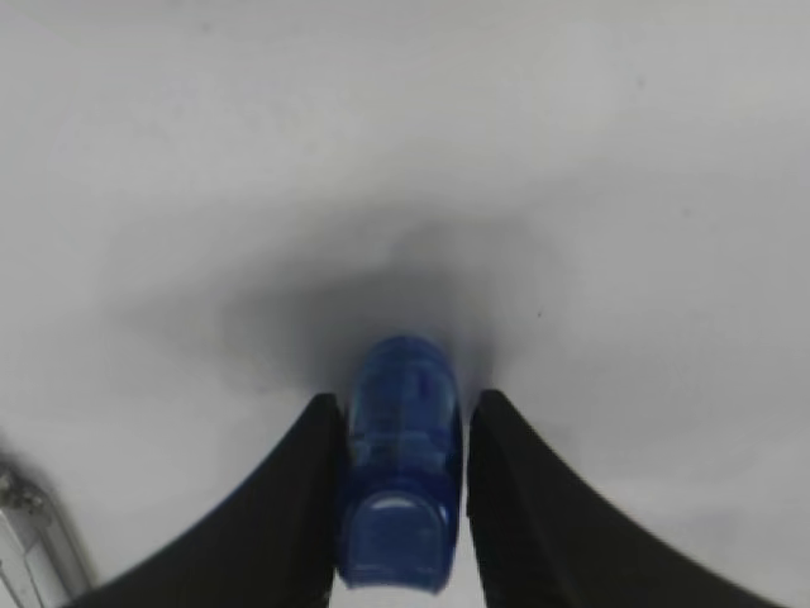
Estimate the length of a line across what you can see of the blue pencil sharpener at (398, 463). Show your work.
True size ≈ 1.8 cm
Edge pixels: (348, 459), (462, 469)
Apparent size = √((462 - 348)² + (469 - 459)²) = 114 px
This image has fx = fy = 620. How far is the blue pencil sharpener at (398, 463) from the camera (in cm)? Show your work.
Depth = focal length · true size / apparent size = 620 · 1.8 / 114 = 9.8 cm
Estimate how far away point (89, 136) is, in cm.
10.7
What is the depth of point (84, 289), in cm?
11.9
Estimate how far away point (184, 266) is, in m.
0.116
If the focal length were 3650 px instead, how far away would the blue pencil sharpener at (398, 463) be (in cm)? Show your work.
Depth = focal length · true size / apparent size = 3650 · 1.8 / 114 = 57.6 cm
